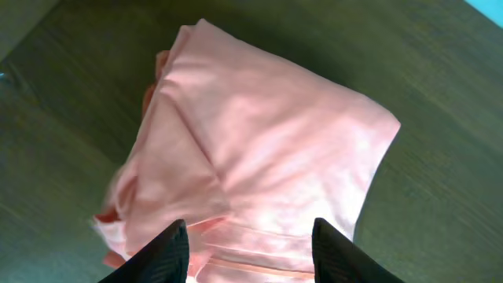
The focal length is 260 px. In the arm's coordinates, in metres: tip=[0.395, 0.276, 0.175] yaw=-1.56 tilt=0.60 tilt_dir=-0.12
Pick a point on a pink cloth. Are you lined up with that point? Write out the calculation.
Pink cloth: at (264, 141)
Spot straight below the gripper: (238, 202)
Error right in the picture ≈ 0.020 m
Error up in the picture ≈ 0.051 m
Picture right, in the arm's axes = (cos(yaw), sin(yaw)) = (cos(-1.56), sin(-1.56)) = (0.011, -1.000)
Picture up, in the arm's axes = (-sin(yaw), cos(yaw)) = (1.000, 0.011)
Move = error right × picture right + error up × picture up = 0.020 × (0.011, -1.000) + 0.051 × (1.000, 0.011) = (0.051, -0.019) m
New position = tip + move = (0.395, 0.276) + (0.051, -0.019) = (0.446, 0.257) m
Length of the move = √(0.051² + (-0.019)²) = 0.054 m
Lined up (within 0.02 m)? 0.054 ≥ 0.02, so no
